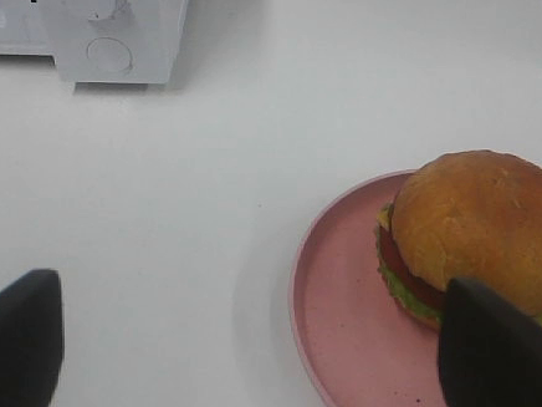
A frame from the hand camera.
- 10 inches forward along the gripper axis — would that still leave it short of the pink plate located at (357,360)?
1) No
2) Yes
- 1
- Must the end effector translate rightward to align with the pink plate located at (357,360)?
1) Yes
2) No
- 1
